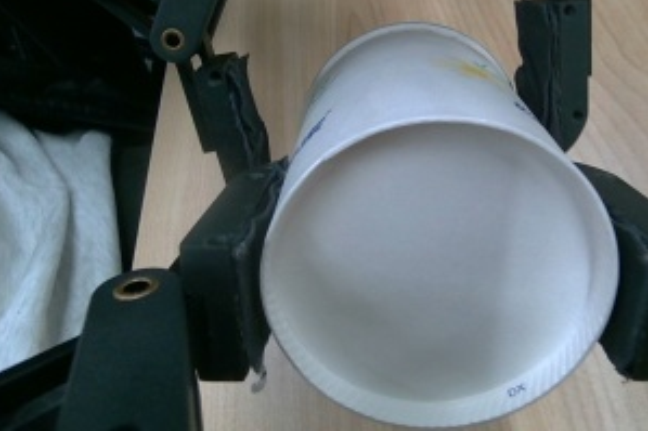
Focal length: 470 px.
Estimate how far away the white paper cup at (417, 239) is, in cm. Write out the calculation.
Real size ≈ 4.9 cm
Opposite edges: (279, 345), (550, 139)
Apparent size = √((550 − 279)² + (345 − 139)²) = 340 px
Distance from the camera = focal length × real size ÷ apparent size = 470 × 4.9 ÷ 340 = 6.8 cm
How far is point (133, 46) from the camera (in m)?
0.343
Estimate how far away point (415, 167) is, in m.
0.065
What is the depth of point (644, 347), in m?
0.071
